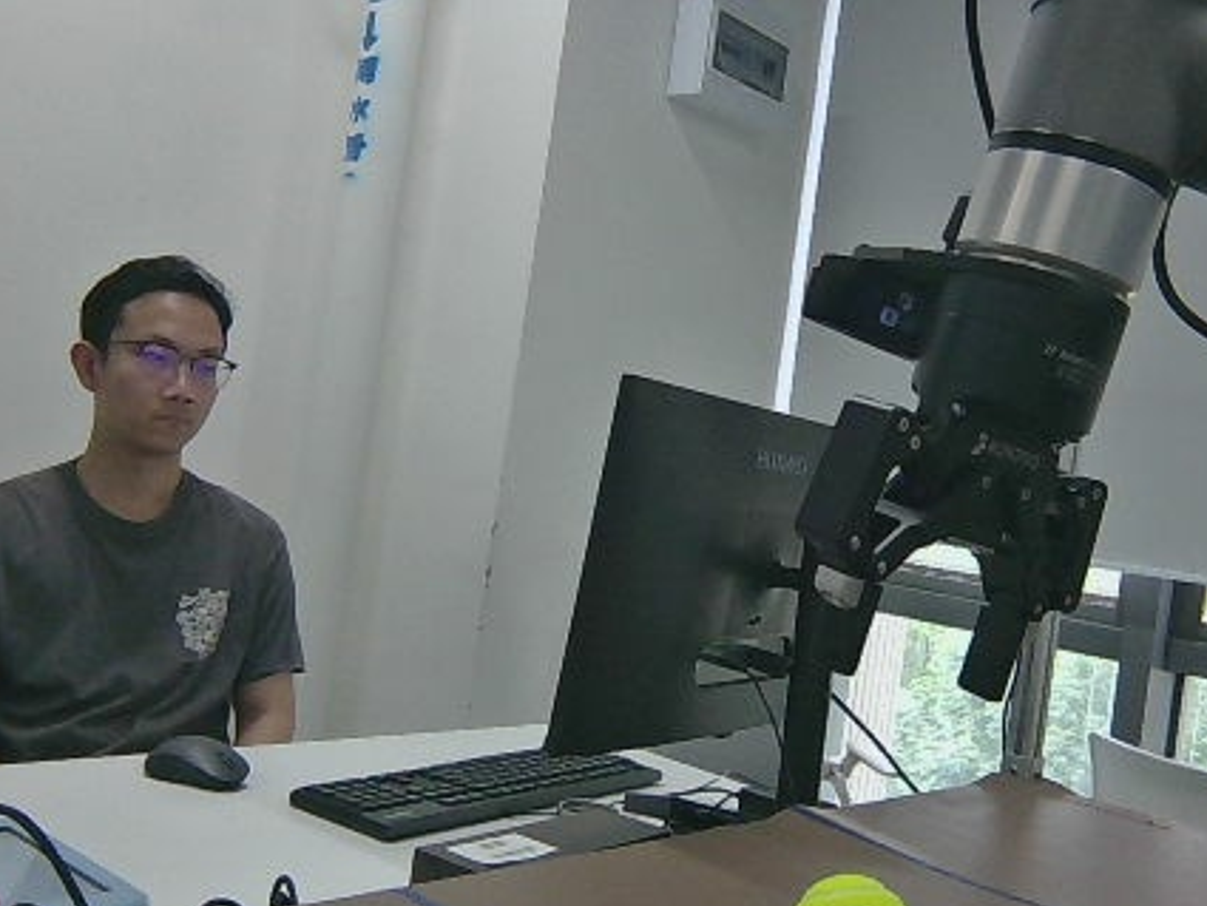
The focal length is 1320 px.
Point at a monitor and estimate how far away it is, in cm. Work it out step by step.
Pixel: (688, 580)
Edge pixels: (663, 745), (716, 400)
Size in pixels = √((716 − 663)² + (745 − 400)²) = 349 px
True size ≈ 31.1 cm
Depth = focal length × true size / size in pixels = 1320 × 31.1 / 349 = 117.6 cm
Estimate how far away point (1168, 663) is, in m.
2.62
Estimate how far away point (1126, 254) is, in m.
0.50
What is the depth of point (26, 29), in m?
2.29
